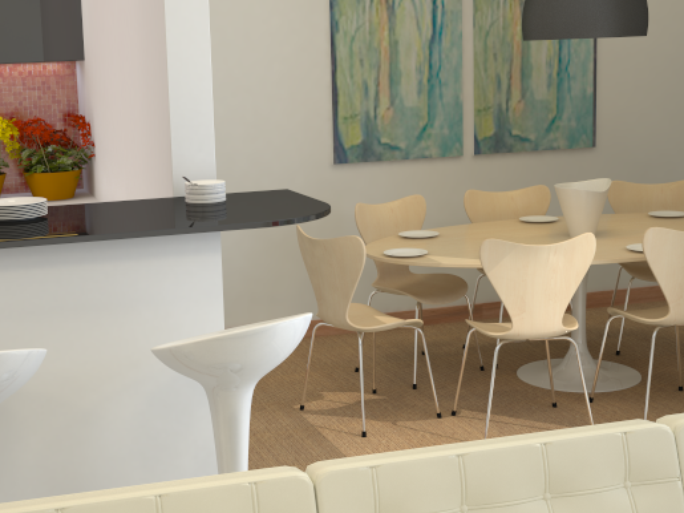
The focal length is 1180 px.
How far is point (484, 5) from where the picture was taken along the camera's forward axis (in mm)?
7105

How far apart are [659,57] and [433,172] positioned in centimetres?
167

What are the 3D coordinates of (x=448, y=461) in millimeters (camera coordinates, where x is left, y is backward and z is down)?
(-205, -2332, 401)

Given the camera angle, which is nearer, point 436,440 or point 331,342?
point 436,440

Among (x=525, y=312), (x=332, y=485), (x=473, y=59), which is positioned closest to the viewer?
(x=332, y=485)

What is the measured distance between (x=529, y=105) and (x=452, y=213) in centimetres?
81

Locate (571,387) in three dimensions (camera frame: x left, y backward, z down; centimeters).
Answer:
(-113, -596, 65)

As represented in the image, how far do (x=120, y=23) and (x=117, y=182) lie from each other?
777mm

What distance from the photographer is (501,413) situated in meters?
5.58

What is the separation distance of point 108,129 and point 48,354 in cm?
221

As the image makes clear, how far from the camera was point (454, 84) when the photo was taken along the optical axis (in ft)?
23.4

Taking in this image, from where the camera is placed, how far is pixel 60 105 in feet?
20.9

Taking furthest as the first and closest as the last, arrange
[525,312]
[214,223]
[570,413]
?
[570,413] > [525,312] > [214,223]

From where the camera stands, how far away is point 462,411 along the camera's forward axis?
562 cm

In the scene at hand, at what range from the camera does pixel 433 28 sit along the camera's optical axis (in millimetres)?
7015

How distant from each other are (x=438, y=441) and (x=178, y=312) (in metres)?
1.99

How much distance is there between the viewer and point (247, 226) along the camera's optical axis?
3.48 meters

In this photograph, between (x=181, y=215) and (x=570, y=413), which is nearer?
(x=181, y=215)

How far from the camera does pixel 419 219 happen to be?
646cm

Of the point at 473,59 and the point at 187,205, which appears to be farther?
the point at 473,59

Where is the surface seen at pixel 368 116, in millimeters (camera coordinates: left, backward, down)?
(-153, -6965, -827)

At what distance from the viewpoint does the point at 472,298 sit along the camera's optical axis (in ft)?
24.3

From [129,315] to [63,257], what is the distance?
0.27 metres
